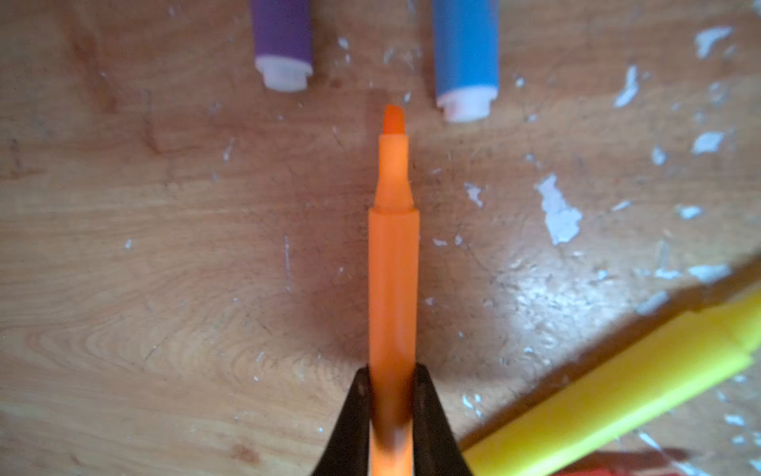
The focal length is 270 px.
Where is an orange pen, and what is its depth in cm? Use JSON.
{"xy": [394, 215], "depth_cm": 7.2}
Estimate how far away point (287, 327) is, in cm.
11.0
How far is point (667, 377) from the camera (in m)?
0.073
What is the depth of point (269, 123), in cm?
9.0
